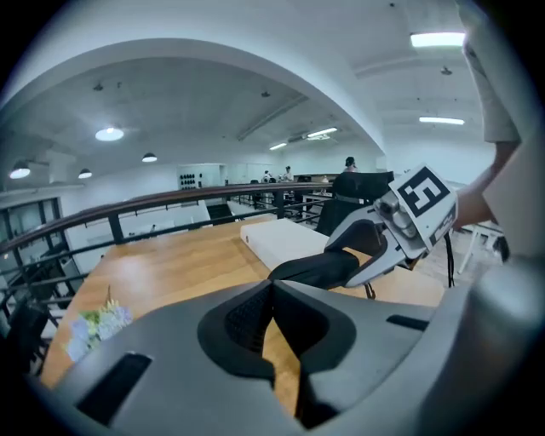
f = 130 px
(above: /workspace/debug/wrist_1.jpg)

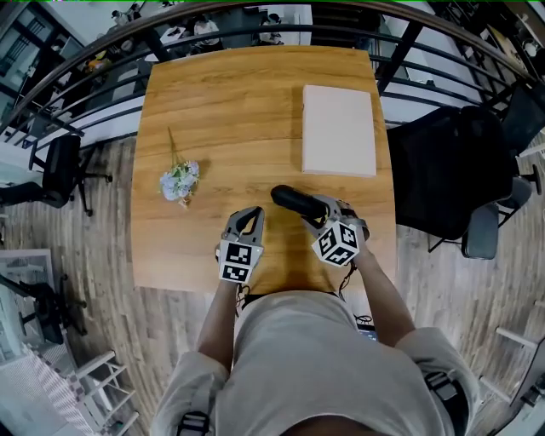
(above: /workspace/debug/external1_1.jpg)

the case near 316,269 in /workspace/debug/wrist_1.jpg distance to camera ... 0.16 m
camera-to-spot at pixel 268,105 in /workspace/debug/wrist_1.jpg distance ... 2.94 m
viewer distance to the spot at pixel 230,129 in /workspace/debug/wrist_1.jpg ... 4.35 m
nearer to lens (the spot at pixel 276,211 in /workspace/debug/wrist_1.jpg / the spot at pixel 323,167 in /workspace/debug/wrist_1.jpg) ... The spot at pixel 276,211 in /workspace/debug/wrist_1.jpg
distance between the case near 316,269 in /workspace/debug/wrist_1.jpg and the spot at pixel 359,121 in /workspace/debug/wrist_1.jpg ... 2.74 m
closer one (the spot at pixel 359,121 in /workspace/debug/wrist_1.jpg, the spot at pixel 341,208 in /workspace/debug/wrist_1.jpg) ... The spot at pixel 341,208 in /workspace/debug/wrist_1.jpg
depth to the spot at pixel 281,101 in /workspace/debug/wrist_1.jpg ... 2.77 m
